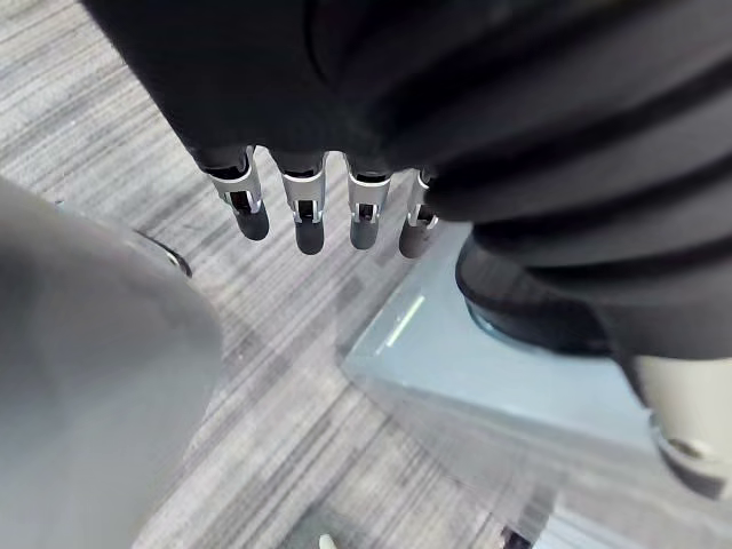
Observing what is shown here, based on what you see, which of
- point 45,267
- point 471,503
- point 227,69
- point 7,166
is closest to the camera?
point 227,69

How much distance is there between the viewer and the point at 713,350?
0.072 m

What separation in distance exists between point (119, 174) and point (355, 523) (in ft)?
2.247

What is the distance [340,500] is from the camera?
595mm

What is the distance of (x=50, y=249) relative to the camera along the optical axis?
0.172 meters

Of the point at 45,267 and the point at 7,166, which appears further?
the point at 7,166

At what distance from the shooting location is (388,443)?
631 mm

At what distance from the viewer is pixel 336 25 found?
0.053m

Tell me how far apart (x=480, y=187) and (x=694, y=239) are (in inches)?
1.29

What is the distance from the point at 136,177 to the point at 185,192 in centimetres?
7.0

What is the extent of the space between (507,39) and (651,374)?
0.272ft

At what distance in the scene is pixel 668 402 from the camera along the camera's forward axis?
0.297 ft

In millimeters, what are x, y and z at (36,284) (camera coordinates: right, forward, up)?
(-162, 163, 0)

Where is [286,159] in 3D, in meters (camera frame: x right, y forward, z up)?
(-0.031, 0.118, 0.043)

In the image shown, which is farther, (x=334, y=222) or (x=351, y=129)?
(x=334, y=222)

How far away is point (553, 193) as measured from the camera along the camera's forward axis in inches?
2.28

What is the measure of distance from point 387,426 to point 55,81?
763mm

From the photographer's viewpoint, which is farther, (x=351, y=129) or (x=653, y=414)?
(x=653, y=414)

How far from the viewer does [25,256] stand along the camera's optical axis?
0.519 feet

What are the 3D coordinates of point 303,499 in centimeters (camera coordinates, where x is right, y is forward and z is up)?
(-12.2, 57.4, -35.6)

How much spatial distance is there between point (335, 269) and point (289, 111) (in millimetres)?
541

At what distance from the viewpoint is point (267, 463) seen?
559 mm

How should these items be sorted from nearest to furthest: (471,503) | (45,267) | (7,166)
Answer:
(45,267), (7,166), (471,503)
